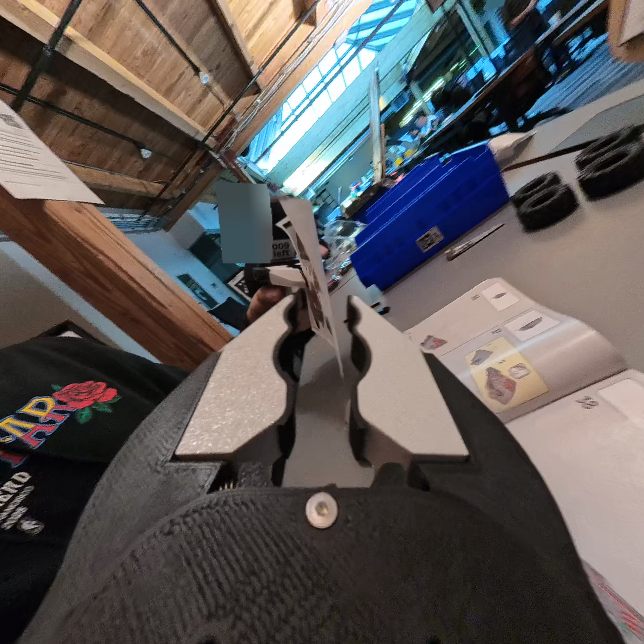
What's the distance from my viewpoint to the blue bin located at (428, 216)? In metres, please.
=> Depth: 0.474 m.
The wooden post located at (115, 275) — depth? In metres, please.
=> It's 0.814 m away.
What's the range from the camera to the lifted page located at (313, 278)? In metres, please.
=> The camera is 0.212 m from the lifted page located at (313, 278).
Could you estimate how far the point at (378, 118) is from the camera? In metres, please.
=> 1.219 m.
